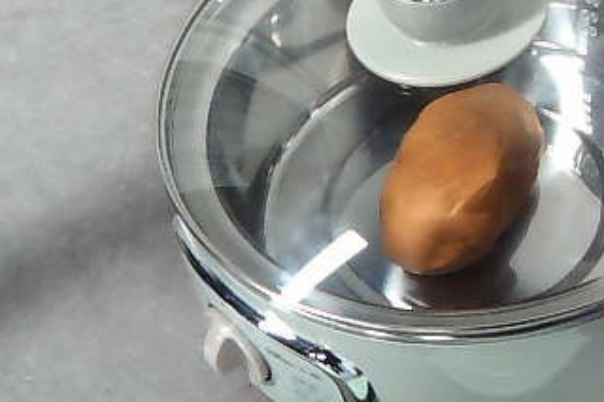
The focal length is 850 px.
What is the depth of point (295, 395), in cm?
35.1
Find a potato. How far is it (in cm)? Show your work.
Position in the image: (459, 176)
Edge pixels: (397, 263), (524, 97)
Size in the image = √((524 − 397)² + (263 − 97)²) = 209 px
Real size ≈ 9.0 cm
Depth = focal length × real size / size in the image = 850 × 9.0 / 209 = 36.6 cm
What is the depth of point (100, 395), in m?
0.467
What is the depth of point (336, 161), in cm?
45.3
